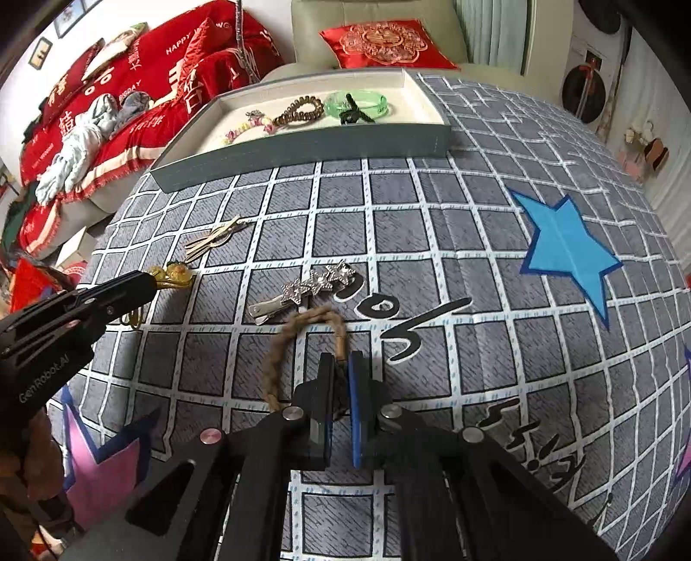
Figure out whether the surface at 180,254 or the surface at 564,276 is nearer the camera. It's the surface at 564,276.
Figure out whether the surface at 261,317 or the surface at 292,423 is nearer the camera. It's the surface at 292,423.
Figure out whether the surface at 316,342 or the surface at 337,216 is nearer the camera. It's the surface at 316,342.
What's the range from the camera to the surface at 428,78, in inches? Depth: 13 inches.
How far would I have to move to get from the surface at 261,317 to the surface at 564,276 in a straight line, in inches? Best guess: 8 inches.
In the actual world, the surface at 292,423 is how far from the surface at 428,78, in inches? That's roughly 20 inches.
